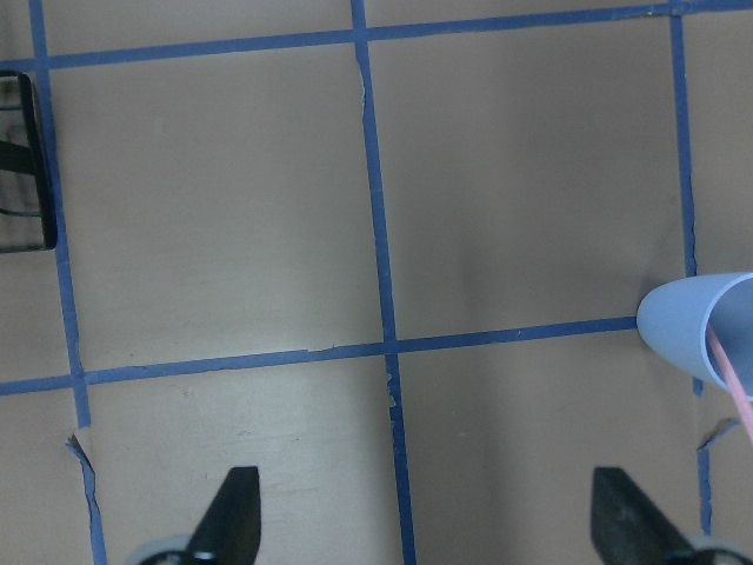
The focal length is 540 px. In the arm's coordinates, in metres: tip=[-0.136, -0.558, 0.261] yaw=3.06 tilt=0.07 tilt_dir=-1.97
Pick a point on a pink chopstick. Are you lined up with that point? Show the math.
Pink chopstick: pixel (722, 358)
Going straight down, the gripper lands at: (388, 346)
Gap right in the picture: about 0.223 m
Gap up in the picture: about -0.002 m
Picture right, in the arm's axes = (cos(yaw), sin(yaw)) = (cos(3.06), sin(3.06)) = (-0.997, 0.082)
Picture up, in the arm's axes = (-sin(yaw), cos(yaw)) = (-0.082, -0.997)
Move = gap right * picture right + gap up * picture up = 0.223 * (-0.997, 0.082) + (-0.002) * (-0.082, -0.997) = (-0.222, 0.020) m
Goal = tip + move = (-0.136, -0.558) + (-0.222, 0.020) = (-0.358, -0.538) m
Length of the move = sqrt((-0.222)^2 + 0.020^2) = 0.223 m
Lined up (within 0.02 m)? 0.223 >= 0.02, so no
